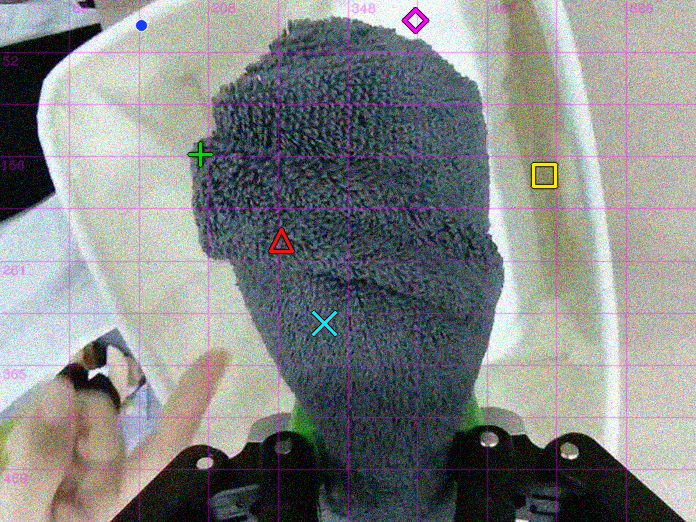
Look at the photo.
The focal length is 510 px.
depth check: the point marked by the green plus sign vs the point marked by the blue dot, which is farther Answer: point marked by the blue dot
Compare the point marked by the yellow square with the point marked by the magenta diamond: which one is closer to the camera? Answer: point marked by the magenta diamond
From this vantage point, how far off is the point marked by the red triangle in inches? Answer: 3.8
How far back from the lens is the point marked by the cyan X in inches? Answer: 3.9
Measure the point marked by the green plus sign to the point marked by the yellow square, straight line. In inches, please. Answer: 9.0
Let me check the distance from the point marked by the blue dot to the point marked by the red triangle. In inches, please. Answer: 5.1
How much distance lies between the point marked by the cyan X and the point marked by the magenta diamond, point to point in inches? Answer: 5.9
